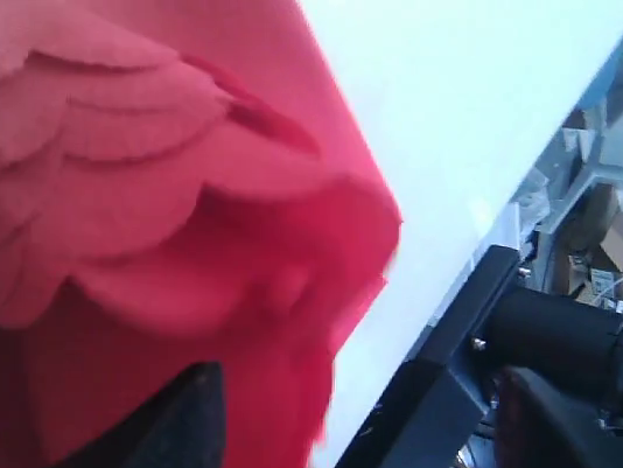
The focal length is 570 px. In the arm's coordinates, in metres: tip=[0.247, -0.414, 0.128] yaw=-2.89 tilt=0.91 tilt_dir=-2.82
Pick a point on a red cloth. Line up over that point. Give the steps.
Red cloth: pixel (119, 123)
Spot straight below the gripper: (66, 276)
Gap right in the picture ≈ 0.019 m
Gap up in the picture ≈ 0.050 m
Picture right, in the arm's axes = (cos(yaw), sin(yaw)) = (cos(-2.89), sin(-2.89)) = (-0.969, -0.249)
Picture up, in the arm's axes = (-sin(yaw), cos(yaw)) = (0.249, -0.969)
Move = gap right * picture right + gap up * picture up = 0.019 * (-0.969, -0.249) + 0.050 * (0.249, -0.969) = (-0.006, -0.053) m
Target = tip + move = (0.247, -0.414) + (-0.006, -0.053) = (0.241, -0.467) m
Length of the move = sqrt((-0.006)^2 + (-0.053)^2) = 0.053 m
Lined up to begin with (within 0.02 m)? 0.053 >= 0.02, so no
